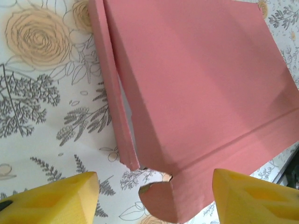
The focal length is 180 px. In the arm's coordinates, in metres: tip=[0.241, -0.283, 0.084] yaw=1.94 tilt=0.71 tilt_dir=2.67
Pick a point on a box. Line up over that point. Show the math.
Box: pixel (201, 83)
Where the gripper would land: (109, 153)
Gap right in the picture ≈ 0.054 m
Gap up in the picture ≈ 0.055 m
Picture right, in the arm's axes = (cos(yaw), sin(yaw)) = (cos(1.94), sin(1.94)) = (-0.361, 0.933)
Picture up, in the arm's axes = (-sin(yaw), cos(yaw)) = (-0.933, -0.361)
Move = gap right × picture right + gap up × picture up = 0.054 × (-0.361, 0.933) + 0.055 × (-0.933, -0.361) = (-0.071, 0.031) m
Goal = tip + move = (0.241, -0.283) + (-0.071, 0.031) = (0.170, -0.252) m
Distance to move = √((-0.071)² + 0.031²) = 0.077 m
Lined up to begin with (within 0.02 m)? 0.077 ≥ 0.02, so no
